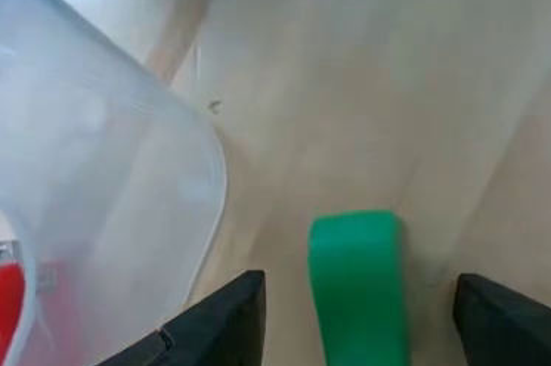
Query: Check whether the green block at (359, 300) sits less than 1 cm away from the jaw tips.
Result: no
